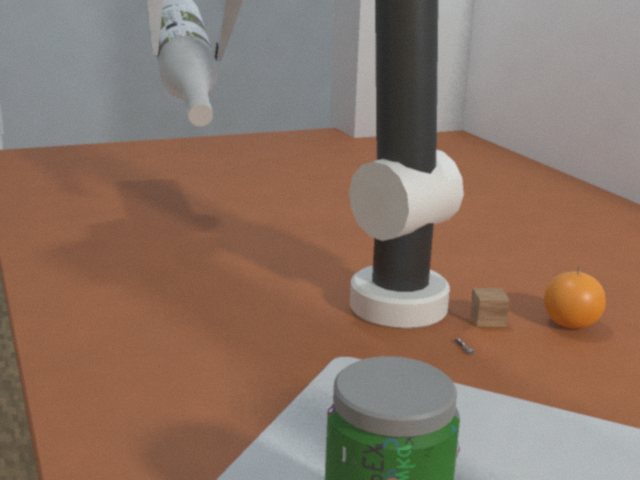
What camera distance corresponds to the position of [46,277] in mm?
1024

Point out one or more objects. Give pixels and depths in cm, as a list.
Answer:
- block (489, 307): 92.6 cm
- bottle (187, 59): 109.7 cm

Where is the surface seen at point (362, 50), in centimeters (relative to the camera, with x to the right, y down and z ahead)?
(8.3, -37.2, 167.6)

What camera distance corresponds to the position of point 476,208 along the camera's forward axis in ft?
4.351

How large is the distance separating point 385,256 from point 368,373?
380 mm

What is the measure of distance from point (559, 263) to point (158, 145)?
32.68 inches

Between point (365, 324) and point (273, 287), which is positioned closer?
point (365, 324)

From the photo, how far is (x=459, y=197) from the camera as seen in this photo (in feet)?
3.028

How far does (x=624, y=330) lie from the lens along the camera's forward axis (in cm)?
93.8

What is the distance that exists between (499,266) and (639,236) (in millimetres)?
263

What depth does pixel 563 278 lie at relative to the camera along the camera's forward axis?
92.5cm

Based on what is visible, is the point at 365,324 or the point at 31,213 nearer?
the point at 365,324

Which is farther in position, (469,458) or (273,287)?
(273,287)

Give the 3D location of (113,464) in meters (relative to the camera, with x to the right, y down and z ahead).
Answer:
(-0.164, 0.179, 0.681)

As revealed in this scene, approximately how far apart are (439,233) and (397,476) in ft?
2.383

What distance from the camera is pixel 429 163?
890mm

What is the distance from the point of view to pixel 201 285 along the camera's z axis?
1016 mm

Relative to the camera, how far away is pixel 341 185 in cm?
141.9
